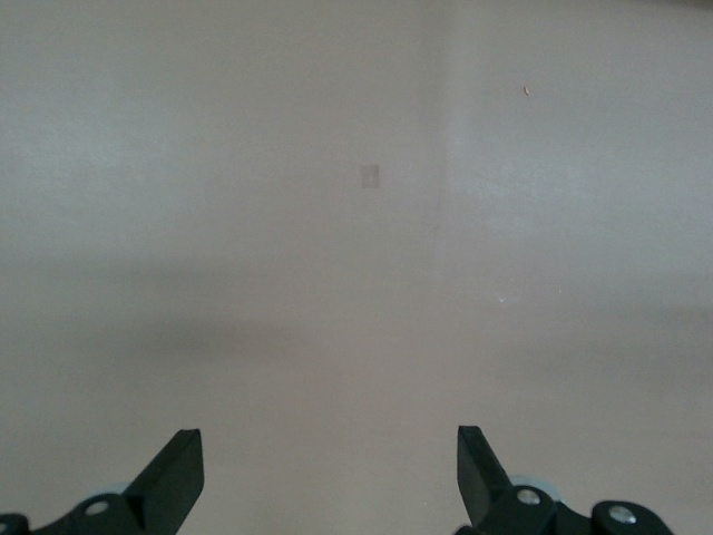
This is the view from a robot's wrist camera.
Input: What's the z-distance of point x=603, y=337 from the camera? Answer in a sentence.
Output: The z-distance from the camera to point x=603, y=337 is 0.602 m.
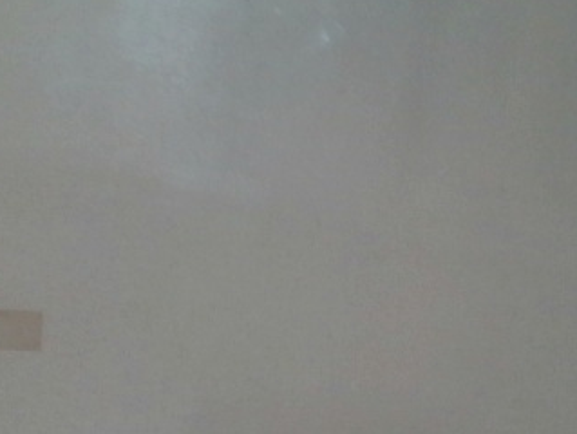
Input: What's the z-distance of point x=134, y=13 from the camera? Answer in a sentence.
Output: The z-distance from the camera to point x=134, y=13 is 0.406 m.
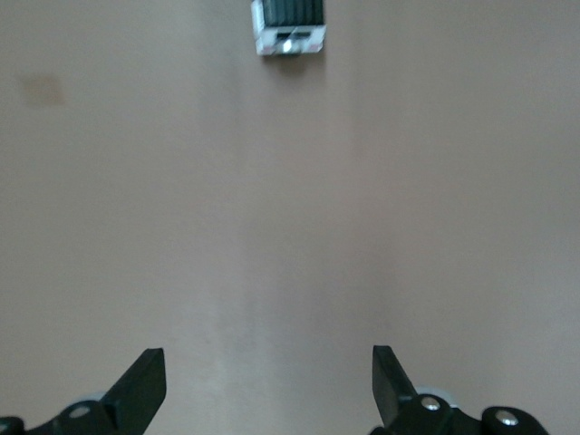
Input: What's the z-distance of point x=58, y=319 from the camera? Answer in a sentence.
Output: The z-distance from the camera to point x=58, y=319 is 0.307 m.
